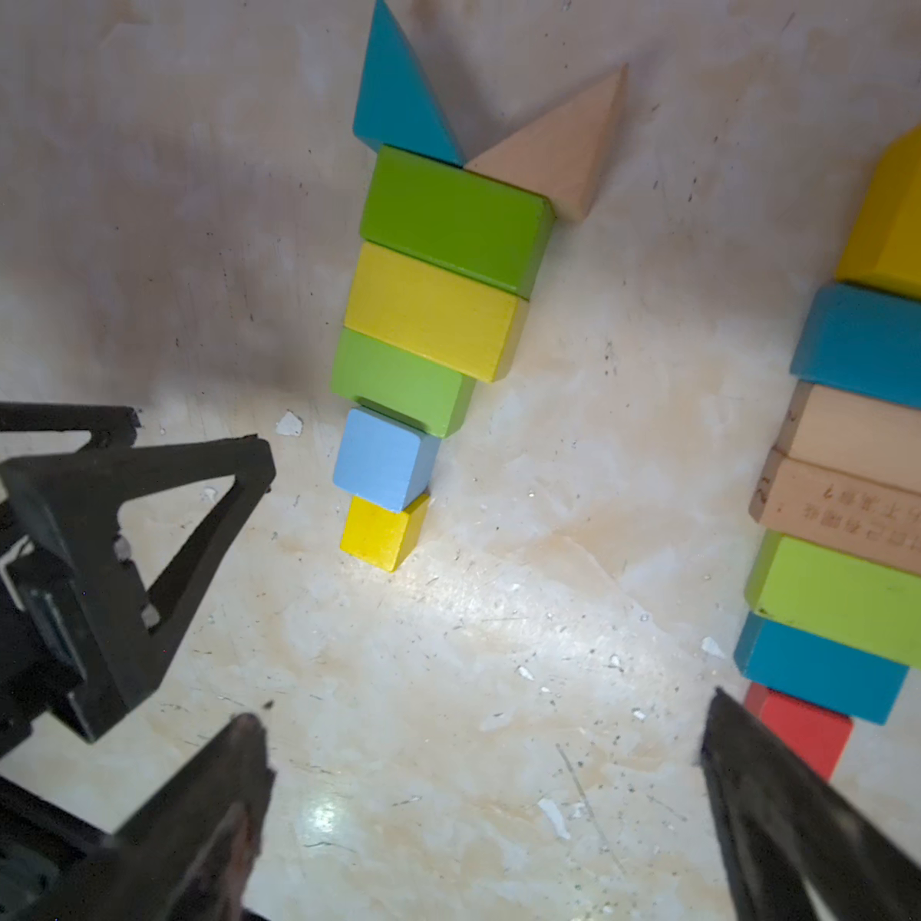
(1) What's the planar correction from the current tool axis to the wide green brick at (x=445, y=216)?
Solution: left 2 centimetres and up 7 centimetres
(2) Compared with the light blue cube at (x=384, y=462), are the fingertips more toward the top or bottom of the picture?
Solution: bottom
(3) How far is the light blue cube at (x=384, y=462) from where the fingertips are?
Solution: around 12 centimetres
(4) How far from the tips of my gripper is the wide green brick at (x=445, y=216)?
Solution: around 15 centimetres
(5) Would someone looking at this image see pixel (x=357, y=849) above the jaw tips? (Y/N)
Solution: N
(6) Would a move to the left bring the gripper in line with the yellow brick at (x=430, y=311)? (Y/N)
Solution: Y
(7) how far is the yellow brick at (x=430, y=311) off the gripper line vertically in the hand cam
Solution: up 4 centimetres
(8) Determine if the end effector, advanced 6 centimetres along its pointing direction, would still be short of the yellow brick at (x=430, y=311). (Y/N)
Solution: Y
